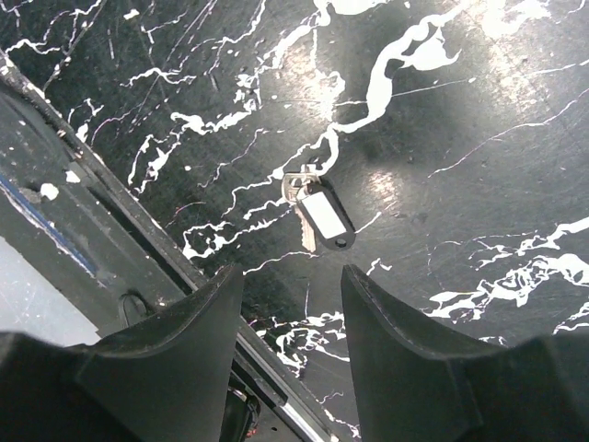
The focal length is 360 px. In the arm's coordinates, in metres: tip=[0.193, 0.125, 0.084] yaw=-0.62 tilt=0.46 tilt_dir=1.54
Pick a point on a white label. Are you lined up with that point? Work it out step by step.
White label: at (317, 206)
Where the gripper would land: (324, 204)
Gap right in the picture ≈ -0.003 m
Gap up in the picture ≈ -0.002 m
Picture right, in the arm's axes = (cos(yaw), sin(yaw)) = (cos(-0.62), sin(-0.62)) = (0.814, -0.581)
Picture up, in the arm's axes = (-sin(yaw), cos(yaw)) = (0.581, 0.814)
Move = gap right × picture right + gap up × picture up = -0.003 × (0.814, -0.581) + (-0.002) × (0.581, 0.814) = (-0.004, 0.000) m
New position = tip + move = (0.193, 0.125) + (-0.004, 0.000) = (0.189, 0.125) m
Length of the move = √((-0.004)² + 0.000²) = 0.004 m
Lined up (within 0.02 m)? 0.004 < 0.02, so yes
